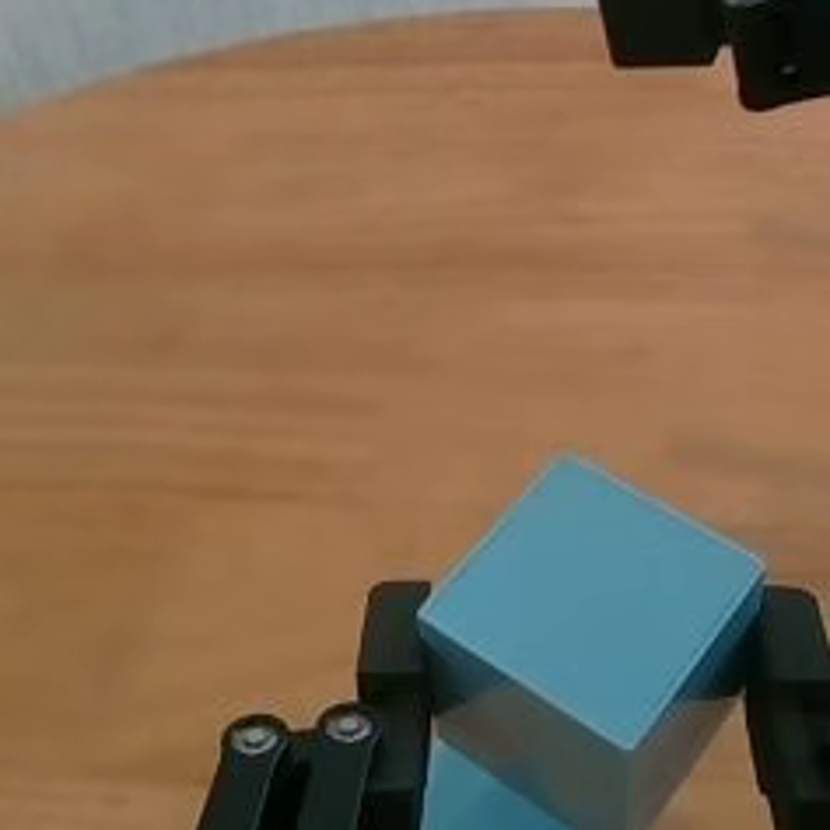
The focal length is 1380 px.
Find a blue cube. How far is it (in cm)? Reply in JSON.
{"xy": [586, 632], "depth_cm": 15.8}
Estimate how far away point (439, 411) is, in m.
0.349
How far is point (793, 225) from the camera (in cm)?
38.8
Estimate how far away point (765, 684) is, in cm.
15.9
